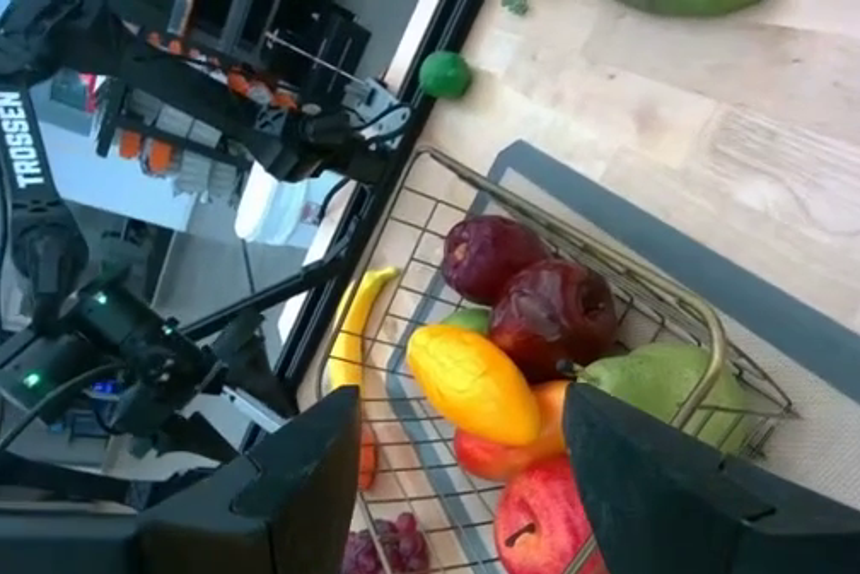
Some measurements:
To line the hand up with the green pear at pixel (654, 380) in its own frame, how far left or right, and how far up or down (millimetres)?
Right: 105 mm and down: 66 mm.
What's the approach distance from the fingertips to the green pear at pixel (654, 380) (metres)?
0.136 m.
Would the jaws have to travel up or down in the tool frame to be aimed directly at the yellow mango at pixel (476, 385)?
Down.
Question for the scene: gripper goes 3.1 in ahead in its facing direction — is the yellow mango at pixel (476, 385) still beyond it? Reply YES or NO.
YES.
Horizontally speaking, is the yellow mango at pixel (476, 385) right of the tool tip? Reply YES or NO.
YES.
